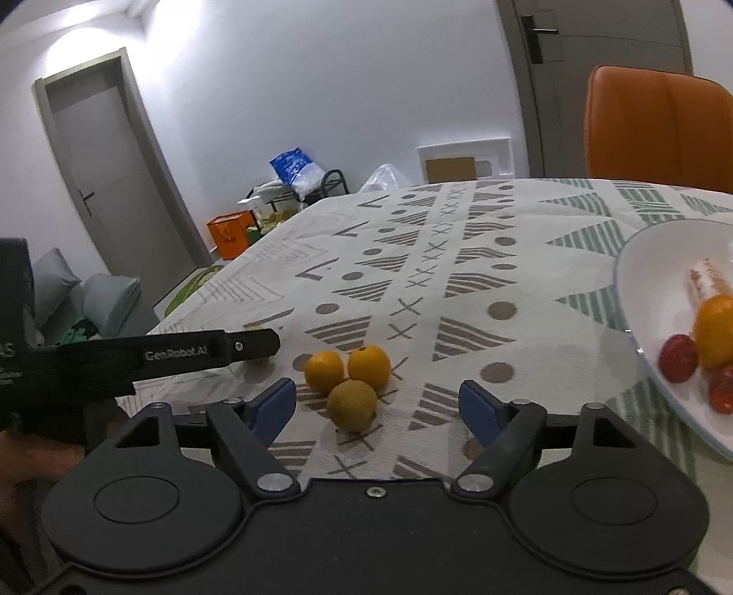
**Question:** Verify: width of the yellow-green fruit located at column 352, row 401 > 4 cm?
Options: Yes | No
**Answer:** No

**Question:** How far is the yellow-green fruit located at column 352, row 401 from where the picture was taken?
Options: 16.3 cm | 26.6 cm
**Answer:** 16.3 cm

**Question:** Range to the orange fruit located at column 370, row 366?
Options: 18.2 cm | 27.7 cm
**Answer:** 18.2 cm

